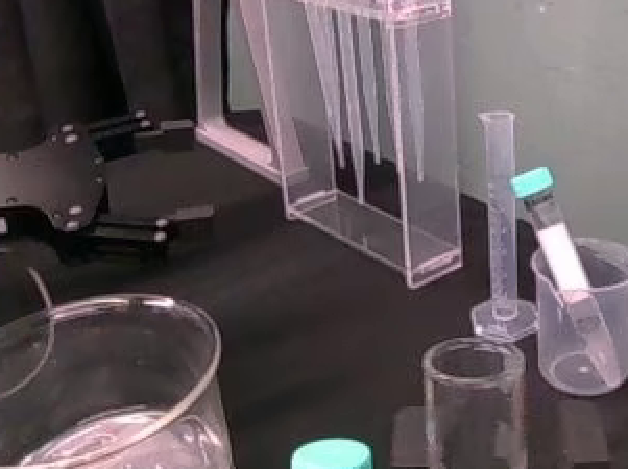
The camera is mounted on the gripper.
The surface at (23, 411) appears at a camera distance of thirty-two centimetres.
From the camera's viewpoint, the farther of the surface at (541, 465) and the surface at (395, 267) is the surface at (395, 267).
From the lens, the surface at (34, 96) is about one hundred nineteen centimetres away.
